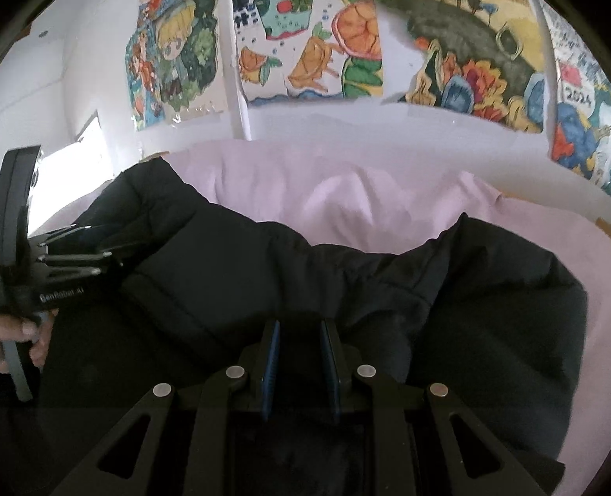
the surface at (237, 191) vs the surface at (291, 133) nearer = surface at (237, 191)
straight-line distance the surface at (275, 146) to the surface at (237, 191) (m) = 0.125
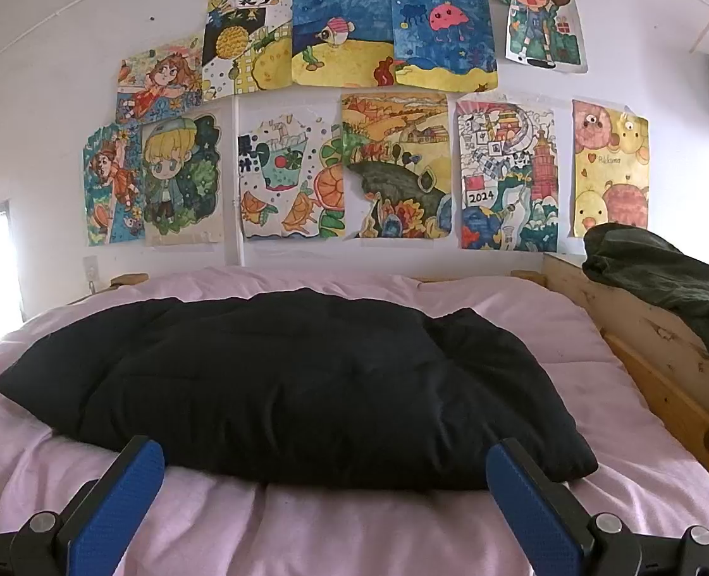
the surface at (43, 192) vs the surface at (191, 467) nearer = surface at (191, 467)
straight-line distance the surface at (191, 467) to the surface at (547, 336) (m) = 0.474
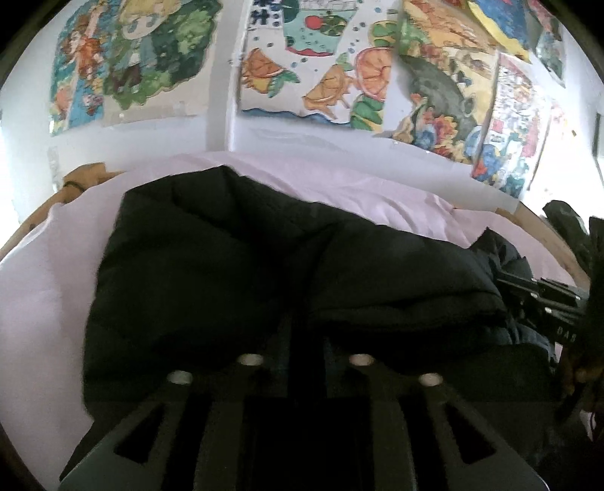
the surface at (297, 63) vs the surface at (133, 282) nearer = surface at (133, 282)
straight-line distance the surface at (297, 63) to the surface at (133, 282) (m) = 0.389
